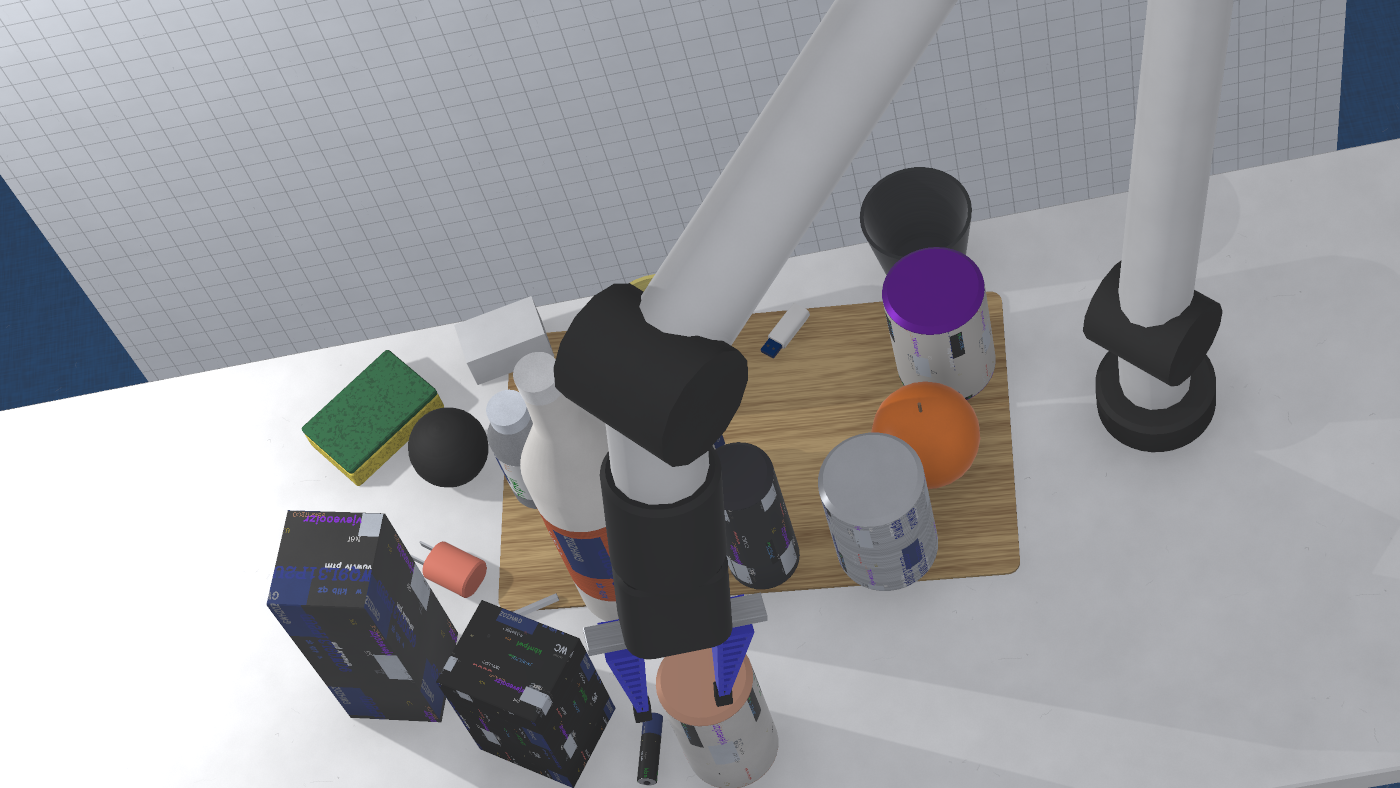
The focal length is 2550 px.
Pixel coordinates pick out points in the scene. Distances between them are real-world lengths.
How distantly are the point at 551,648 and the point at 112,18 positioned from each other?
2.520 ft

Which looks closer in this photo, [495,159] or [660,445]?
[660,445]

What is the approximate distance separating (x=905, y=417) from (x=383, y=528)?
383 millimetres

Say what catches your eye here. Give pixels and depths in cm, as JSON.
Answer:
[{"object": "charger", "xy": [453, 568], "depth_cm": 188.4}, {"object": "box", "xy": [362, 614], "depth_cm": 169.3}]

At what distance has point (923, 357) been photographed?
6.054 feet

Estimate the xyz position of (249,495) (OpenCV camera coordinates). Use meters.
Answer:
(-0.349, 0.079, 1.977)

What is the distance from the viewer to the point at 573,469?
1.683 meters

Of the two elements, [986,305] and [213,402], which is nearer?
[986,305]

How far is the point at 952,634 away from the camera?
1.814 metres

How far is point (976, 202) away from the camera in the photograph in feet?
8.333

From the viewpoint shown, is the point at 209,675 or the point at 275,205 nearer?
the point at 209,675

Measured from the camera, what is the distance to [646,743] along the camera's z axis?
1.798 m

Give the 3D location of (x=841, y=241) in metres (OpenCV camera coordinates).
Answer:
(0.143, -0.154, 2.571)

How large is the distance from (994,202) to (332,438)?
0.852m

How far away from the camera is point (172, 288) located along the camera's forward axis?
250.9cm

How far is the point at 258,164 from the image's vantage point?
7.732 feet

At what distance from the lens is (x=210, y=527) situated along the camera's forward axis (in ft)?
6.458

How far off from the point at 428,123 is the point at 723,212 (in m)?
1.133
